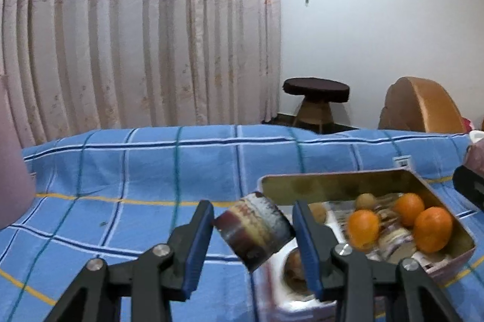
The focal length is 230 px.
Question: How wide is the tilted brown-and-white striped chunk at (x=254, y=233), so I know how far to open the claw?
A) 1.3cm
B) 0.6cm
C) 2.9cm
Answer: C)

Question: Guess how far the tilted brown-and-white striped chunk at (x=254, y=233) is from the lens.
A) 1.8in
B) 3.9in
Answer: B)

